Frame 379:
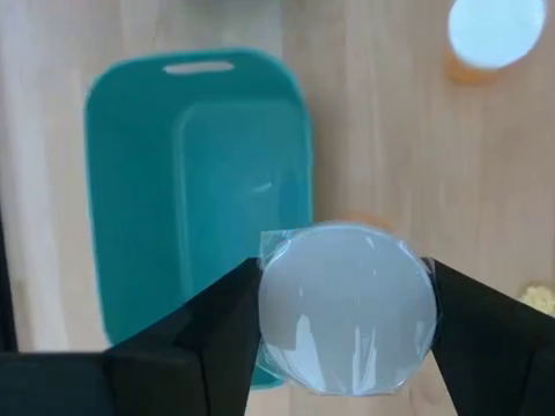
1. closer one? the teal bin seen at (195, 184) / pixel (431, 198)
Pretty sure it's pixel (431, 198).
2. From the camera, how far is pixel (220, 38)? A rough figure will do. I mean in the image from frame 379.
The camera is 30 cm from pixel (220, 38).
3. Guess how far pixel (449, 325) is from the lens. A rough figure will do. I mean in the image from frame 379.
Close to 8 cm.
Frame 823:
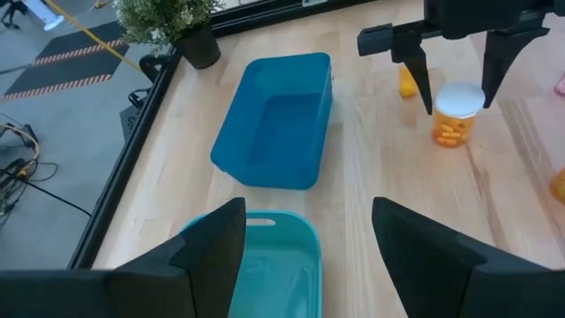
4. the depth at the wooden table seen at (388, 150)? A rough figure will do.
35 cm or so.
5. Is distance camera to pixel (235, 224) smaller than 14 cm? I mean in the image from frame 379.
no
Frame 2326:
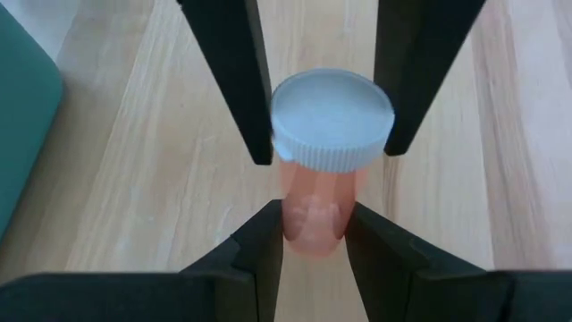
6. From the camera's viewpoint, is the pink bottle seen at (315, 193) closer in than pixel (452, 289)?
no
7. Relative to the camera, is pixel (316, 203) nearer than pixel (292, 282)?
yes
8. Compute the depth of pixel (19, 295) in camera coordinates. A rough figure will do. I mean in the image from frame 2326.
About 4 cm from the camera.
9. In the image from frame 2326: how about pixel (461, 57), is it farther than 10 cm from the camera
yes
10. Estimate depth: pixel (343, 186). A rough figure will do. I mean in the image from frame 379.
Approximately 28 cm.
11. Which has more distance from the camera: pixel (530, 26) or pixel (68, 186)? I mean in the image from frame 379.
Pixel (68, 186) sits farther back.
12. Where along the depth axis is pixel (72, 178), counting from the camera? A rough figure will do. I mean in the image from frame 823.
Roughly 190 cm from the viewpoint.
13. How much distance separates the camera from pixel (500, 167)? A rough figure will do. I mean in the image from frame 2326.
14 cm or so.
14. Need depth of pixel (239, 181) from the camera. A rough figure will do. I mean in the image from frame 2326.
Around 14 cm.
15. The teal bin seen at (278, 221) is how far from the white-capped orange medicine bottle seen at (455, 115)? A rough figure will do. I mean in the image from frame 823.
20 cm
